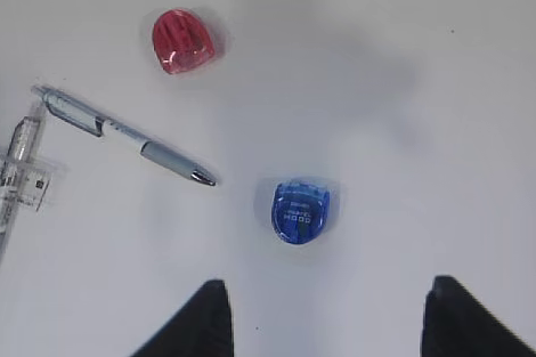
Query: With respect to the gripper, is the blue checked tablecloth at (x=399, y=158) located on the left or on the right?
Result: I can't see the blue checked tablecloth here.
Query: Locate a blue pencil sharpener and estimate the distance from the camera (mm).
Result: (x=301, y=211), 370 mm
